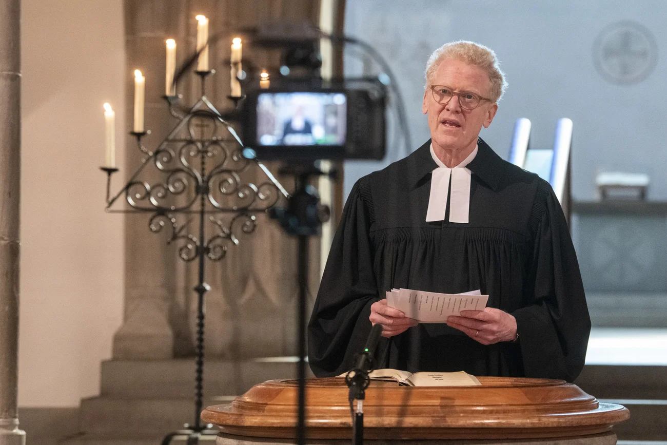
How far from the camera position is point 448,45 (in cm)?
570

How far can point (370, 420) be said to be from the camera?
3844 millimetres

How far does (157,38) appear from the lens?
12117 mm

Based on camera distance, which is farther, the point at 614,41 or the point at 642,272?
the point at 614,41

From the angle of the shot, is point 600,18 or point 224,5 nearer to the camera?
point 224,5

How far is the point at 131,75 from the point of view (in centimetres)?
1208

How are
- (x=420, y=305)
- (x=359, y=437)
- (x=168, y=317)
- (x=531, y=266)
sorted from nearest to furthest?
(x=359, y=437), (x=420, y=305), (x=531, y=266), (x=168, y=317)

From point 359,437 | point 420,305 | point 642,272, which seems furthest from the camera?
point 642,272

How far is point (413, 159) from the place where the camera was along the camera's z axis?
613 cm

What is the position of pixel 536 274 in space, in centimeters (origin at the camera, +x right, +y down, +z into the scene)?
(65, 17, 573)

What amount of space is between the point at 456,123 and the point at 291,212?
2777 millimetres

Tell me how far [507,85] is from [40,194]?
678cm

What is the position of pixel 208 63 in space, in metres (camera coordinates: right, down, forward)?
(-0.74, -0.94, 10.48)

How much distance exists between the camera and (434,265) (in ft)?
18.7

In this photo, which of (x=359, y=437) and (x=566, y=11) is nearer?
(x=359, y=437)

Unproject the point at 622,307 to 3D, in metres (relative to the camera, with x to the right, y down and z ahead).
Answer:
(3.47, 1.02, 21.37)

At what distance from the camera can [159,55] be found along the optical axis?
39.7 feet

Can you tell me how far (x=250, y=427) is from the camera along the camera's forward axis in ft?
13.2

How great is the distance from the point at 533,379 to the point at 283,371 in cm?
699

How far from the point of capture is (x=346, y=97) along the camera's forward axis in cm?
301

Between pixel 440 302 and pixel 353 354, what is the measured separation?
2.77 feet

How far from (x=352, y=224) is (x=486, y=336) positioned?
34.4 inches

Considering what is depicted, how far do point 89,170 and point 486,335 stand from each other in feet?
24.0
